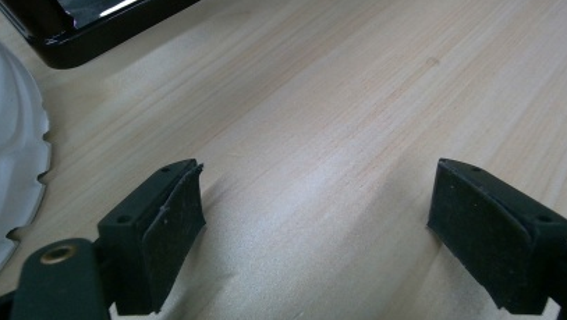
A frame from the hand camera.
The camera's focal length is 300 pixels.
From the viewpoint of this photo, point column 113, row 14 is 13.6 centimetres away.
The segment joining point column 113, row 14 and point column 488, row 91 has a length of 17.0 centimetres.
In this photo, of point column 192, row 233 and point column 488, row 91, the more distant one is point column 488, row 91.
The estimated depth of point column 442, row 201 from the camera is 8.4 centimetres.
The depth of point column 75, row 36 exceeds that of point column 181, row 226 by 5.3 centimetres.
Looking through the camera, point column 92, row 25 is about 13.3 centimetres away.
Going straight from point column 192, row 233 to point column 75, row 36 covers 10.7 centimetres.
